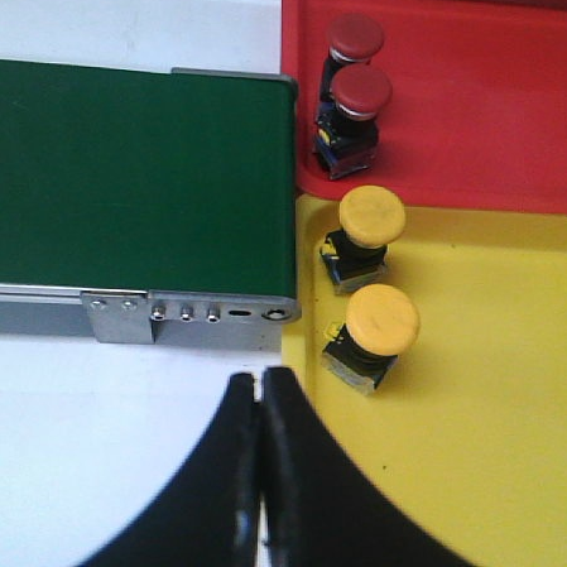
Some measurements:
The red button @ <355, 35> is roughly 36 millimetres across.
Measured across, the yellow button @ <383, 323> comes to 36 millimetres.
